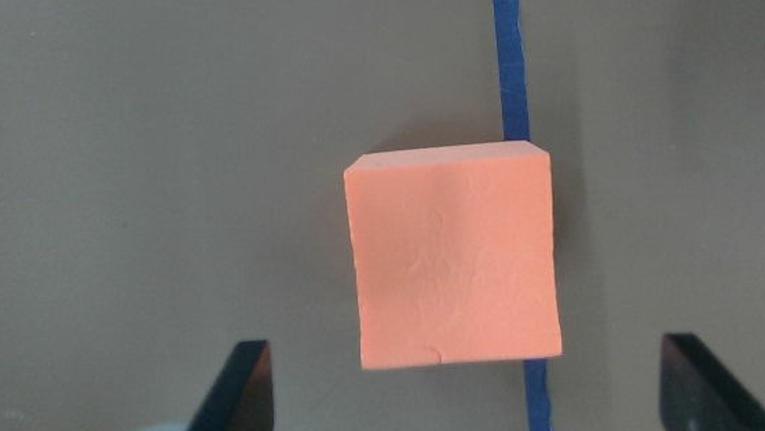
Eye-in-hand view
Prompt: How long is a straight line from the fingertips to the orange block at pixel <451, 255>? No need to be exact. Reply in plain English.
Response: The orange block at pixel <451, 255> is 3 centimeters away.

